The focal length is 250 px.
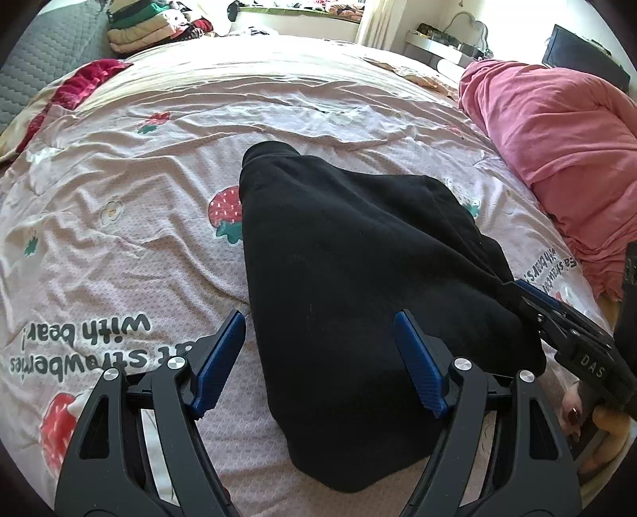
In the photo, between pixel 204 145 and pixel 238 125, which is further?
pixel 238 125

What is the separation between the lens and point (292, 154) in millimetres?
207

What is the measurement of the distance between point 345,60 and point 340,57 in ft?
0.145

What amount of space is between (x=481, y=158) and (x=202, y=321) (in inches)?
21.84

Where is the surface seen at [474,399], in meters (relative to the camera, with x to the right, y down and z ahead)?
(0.046, 0.043, 0.052)

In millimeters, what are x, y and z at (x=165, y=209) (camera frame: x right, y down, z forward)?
(-153, -44, 210)

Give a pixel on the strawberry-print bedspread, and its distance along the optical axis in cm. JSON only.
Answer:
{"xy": [120, 199], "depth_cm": 20.2}

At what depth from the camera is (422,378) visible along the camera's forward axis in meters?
0.076

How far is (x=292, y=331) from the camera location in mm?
116

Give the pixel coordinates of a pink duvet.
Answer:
(557, 139)

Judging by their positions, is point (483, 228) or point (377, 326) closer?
point (377, 326)

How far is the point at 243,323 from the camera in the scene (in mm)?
111

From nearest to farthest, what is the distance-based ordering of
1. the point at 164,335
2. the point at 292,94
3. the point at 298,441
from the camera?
the point at 298,441
the point at 164,335
the point at 292,94

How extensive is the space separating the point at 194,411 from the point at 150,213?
21.7cm

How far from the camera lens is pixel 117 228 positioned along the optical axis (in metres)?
0.185

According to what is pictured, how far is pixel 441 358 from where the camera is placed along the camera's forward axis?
7.6 cm

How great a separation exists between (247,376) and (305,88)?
0.489 metres

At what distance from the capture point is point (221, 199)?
23.1 centimetres

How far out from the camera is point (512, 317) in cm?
12.0
